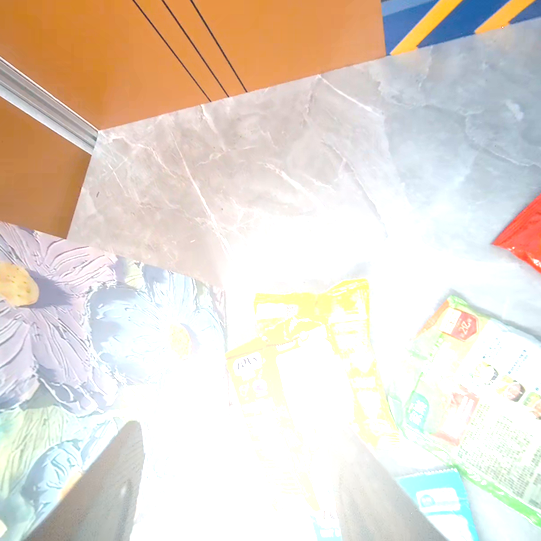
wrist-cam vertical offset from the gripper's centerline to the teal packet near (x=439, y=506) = 18 centimeters down
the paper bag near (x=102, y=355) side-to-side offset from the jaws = 10 centimeters left
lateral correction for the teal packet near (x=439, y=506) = right
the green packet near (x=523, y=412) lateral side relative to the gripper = right
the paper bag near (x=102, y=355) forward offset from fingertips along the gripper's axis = 10 centimeters
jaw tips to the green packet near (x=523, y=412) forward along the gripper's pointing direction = 10 centimeters
